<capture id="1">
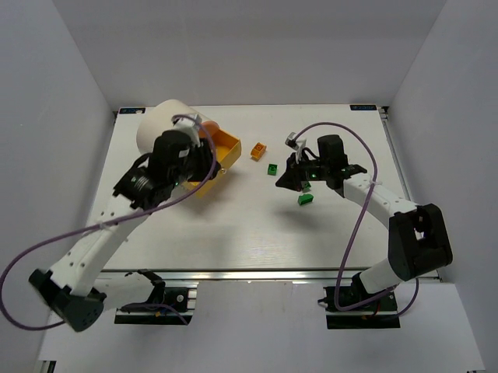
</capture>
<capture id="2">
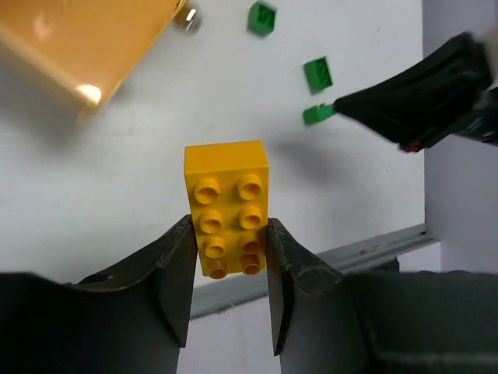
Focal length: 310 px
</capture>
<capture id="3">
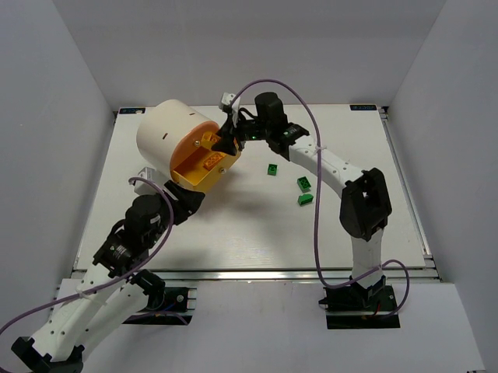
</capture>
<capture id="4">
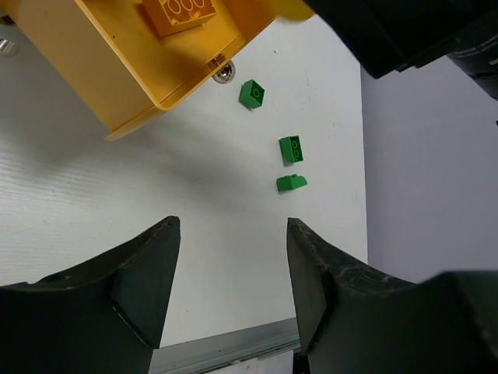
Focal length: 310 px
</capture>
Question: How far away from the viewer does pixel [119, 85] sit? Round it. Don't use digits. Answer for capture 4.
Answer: eighteen centimetres

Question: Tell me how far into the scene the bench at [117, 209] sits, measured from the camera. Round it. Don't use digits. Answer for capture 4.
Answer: thirty-three centimetres

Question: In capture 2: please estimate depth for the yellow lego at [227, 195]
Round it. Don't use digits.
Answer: thirteen centimetres

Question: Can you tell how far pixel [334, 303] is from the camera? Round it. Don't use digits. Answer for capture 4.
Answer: seven centimetres

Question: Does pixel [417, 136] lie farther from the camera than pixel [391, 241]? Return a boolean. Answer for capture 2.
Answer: false

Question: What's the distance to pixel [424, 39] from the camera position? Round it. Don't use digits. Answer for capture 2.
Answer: seventy-one centimetres

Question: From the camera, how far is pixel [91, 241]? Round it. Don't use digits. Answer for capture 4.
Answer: thirty-one centimetres

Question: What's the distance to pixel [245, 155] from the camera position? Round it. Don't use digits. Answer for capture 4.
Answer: forty-eight centimetres

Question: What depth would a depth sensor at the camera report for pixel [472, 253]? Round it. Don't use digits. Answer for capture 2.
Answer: sixty-nine centimetres

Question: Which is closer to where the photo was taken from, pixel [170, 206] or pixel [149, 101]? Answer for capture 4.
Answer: pixel [149, 101]

